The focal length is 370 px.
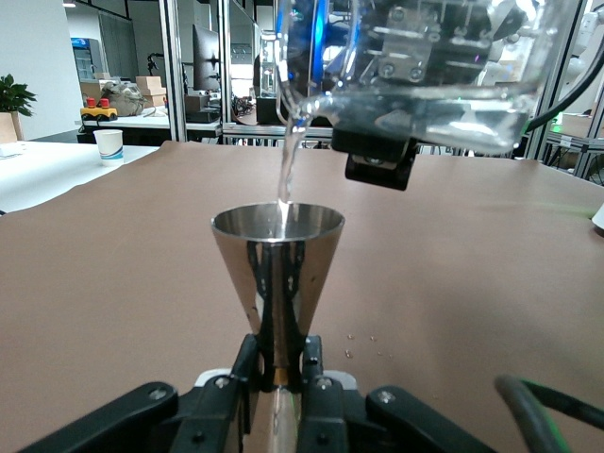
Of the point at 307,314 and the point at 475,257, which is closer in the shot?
the point at 307,314

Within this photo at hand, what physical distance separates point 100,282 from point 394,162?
35.1 centimetres

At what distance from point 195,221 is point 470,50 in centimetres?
49.5

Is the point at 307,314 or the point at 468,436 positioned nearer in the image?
the point at 468,436

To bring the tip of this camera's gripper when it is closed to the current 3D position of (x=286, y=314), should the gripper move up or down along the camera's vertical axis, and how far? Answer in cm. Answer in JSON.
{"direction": "up", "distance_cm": 3.5}

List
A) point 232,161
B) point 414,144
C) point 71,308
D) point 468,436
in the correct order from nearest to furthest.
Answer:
1. point 468,436
2. point 414,144
3. point 71,308
4. point 232,161

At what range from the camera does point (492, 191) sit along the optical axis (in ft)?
2.688

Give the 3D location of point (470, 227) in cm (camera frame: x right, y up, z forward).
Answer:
(27.3, 0.4, 60.1)

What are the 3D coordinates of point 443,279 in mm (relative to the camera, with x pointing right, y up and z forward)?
(166, -59, 439)

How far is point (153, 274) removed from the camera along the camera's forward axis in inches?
16.74

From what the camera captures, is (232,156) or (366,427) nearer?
(366,427)

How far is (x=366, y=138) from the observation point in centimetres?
19.4

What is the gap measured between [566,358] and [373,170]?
25.1 centimetres

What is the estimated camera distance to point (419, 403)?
4.26 inches

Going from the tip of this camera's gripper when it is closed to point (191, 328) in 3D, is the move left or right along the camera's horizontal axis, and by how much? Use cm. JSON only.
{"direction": "left", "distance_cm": 9.4}

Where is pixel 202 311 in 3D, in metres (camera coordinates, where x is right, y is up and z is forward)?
(-0.101, -0.080, 0.360)

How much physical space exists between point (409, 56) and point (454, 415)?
237mm

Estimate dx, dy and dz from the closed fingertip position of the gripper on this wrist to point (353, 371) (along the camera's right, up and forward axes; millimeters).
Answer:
(49, -51, 130)

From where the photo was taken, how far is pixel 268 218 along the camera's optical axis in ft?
0.474

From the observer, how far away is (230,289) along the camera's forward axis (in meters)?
0.401

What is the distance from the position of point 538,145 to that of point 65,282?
132.6 cm

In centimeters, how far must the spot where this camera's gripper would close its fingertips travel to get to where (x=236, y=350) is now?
16.0

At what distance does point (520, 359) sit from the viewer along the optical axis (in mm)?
313

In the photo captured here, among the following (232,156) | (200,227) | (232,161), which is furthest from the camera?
(232,156)

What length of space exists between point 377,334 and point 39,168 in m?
0.920

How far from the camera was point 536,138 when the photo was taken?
1.174 m

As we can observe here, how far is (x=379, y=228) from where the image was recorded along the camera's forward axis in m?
0.582
